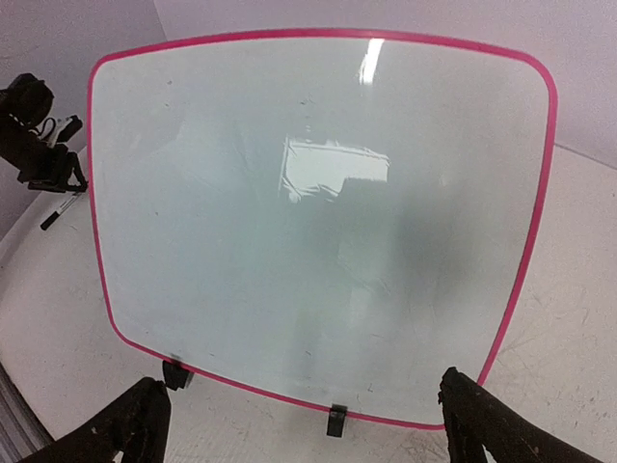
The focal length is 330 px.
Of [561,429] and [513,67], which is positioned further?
[561,429]

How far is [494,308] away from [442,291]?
0.038 meters

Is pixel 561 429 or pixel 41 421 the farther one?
pixel 41 421

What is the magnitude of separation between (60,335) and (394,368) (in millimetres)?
415

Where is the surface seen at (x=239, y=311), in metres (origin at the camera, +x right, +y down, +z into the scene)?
(-0.048, 0.060, 0.247)

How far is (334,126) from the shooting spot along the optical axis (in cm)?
19.1

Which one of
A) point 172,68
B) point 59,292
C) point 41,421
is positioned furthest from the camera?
point 59,292

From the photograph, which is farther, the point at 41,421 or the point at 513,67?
the point at 41,421

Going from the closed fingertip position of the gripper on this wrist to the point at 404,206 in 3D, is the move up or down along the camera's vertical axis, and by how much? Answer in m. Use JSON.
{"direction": "up", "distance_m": 0.067}

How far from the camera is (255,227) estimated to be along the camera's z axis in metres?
0.223

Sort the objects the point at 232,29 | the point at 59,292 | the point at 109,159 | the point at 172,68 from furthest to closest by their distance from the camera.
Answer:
the point at 232,29 → the point at 59,292 → the point at 109,159 → the point at 172,68

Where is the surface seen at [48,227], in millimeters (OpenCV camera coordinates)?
(-460, -11, 483)

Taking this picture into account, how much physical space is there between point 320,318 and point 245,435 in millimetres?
149

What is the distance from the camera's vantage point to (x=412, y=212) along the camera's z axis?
0.632 ft

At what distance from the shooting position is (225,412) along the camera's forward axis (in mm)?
282

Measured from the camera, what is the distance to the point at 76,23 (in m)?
0.503

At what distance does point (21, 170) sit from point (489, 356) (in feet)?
1.981

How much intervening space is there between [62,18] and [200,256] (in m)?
0.671

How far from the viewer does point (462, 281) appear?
0.629 ft

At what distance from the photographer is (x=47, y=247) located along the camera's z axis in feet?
1.486

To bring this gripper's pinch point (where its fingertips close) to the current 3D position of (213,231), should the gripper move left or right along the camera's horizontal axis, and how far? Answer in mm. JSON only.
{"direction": "left", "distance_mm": 65}

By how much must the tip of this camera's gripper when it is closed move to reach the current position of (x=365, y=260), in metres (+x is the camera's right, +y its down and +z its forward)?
(0.039, -0.033, 0.115)

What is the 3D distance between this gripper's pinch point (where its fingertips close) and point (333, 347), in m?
0.144

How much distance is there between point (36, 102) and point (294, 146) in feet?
1.372

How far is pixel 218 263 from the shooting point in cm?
23.9

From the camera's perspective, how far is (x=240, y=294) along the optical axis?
0.242 metres

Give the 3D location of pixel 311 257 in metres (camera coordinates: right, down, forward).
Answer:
(0.007, 0.016, 0.218)
